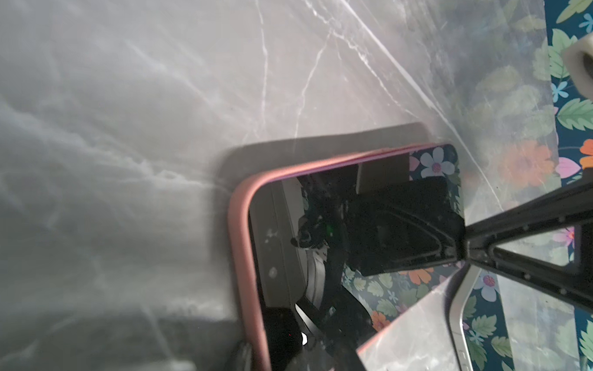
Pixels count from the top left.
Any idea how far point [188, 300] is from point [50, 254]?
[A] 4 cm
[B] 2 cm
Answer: [A]
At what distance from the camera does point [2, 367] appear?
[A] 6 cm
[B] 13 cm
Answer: [A]
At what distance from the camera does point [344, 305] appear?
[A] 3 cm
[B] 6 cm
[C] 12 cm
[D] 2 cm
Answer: [C]
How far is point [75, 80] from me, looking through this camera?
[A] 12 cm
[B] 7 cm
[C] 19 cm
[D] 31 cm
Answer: [B]
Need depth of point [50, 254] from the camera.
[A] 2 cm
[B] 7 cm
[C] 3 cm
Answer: [B]
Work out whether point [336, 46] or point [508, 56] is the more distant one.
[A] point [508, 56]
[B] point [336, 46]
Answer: [A]
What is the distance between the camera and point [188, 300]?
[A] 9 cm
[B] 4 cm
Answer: [A]
